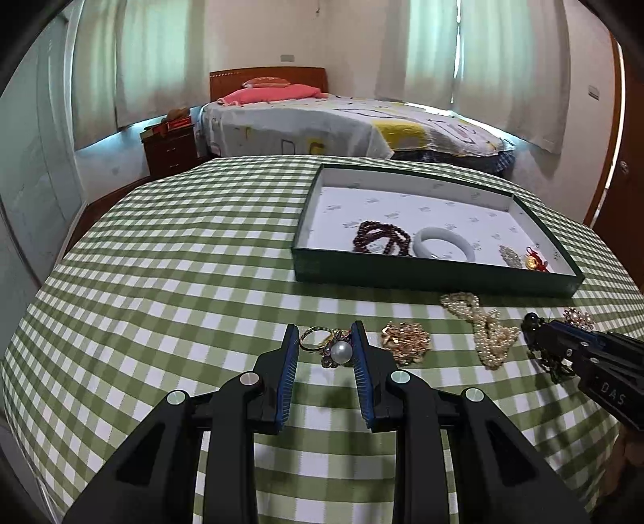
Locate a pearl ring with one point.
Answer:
(341, 352)

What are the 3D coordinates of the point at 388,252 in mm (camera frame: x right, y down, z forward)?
(60, -16, 231)

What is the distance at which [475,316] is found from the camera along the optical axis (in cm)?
17.0

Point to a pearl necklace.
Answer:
[483, 327]

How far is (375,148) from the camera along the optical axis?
56.8 cm

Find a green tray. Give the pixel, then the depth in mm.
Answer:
[435, 277], 186 mm

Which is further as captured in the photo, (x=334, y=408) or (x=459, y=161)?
(x=459, y=161)

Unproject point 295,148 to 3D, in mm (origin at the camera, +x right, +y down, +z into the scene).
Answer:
(-108, -442, 821)

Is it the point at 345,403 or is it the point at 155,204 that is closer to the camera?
the point at 345,403

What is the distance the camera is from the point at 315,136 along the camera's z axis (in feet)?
2.346

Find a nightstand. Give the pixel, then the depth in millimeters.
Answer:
(169, 148), 1539 millimeters

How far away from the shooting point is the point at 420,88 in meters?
1.483

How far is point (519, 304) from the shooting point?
0.610 ft

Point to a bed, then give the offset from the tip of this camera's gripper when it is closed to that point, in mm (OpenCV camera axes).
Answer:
[342, 125], offset (50, -444, 485)

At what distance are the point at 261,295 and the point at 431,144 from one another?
750 mm

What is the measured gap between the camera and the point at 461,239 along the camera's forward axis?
24.6 cm

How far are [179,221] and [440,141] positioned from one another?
2.729 feet

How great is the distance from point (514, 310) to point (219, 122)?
6.009 feet

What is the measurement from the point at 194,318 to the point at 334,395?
4.76 inches

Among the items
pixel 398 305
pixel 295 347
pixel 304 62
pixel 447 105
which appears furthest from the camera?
pixel 304 62

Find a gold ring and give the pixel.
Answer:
(316, 337)

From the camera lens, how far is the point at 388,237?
0.256 metres

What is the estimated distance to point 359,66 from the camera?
1896mm
